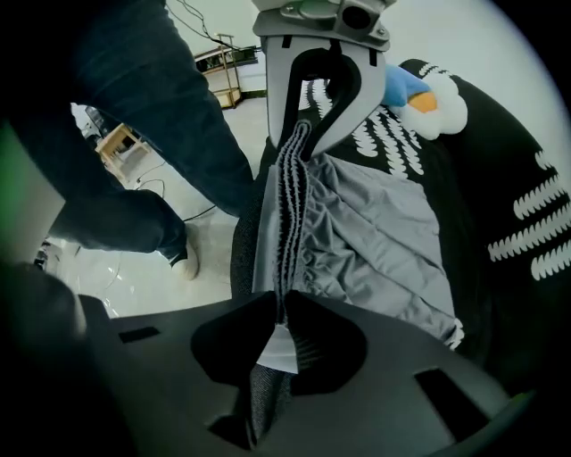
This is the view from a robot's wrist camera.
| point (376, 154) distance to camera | 21 centimeters |
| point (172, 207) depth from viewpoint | 67 centimeters |
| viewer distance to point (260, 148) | 89 centimeters |
